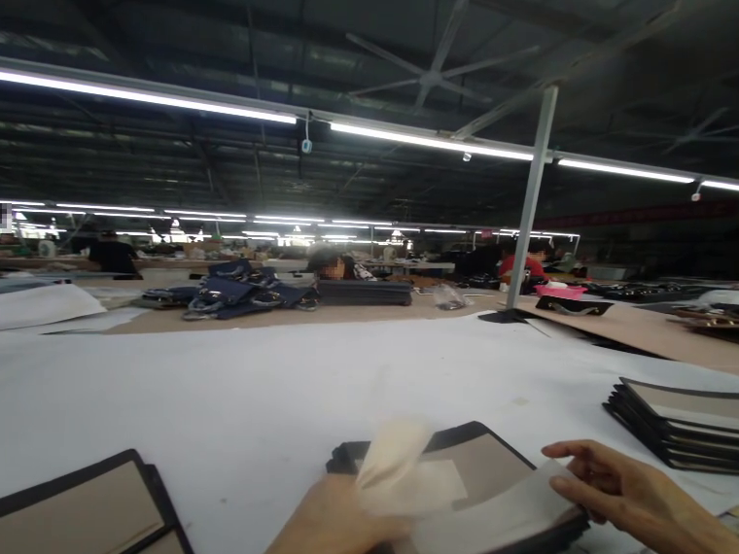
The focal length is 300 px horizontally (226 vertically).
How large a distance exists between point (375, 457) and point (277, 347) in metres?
0.61

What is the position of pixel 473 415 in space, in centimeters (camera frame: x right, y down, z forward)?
(16.9, 29.8, 45.6)

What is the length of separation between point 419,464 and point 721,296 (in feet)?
7.24

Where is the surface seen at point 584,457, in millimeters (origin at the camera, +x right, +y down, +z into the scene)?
(197, 219, 250)

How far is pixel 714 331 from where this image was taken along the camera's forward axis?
0.91 meters

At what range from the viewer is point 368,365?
2.189 feet

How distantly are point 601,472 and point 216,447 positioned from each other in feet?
1.38

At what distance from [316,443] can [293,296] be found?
1.00m

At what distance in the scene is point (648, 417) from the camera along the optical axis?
1.272ft

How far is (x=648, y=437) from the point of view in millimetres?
372

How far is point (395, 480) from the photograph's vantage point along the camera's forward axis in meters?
0.22

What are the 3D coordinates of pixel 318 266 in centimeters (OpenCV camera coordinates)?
(-30.6, -7.3, 184.9)

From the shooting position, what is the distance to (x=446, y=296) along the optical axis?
57.62 inches

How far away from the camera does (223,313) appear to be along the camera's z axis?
3.634 feet

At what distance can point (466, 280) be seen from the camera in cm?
240.5

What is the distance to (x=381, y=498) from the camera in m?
0.21
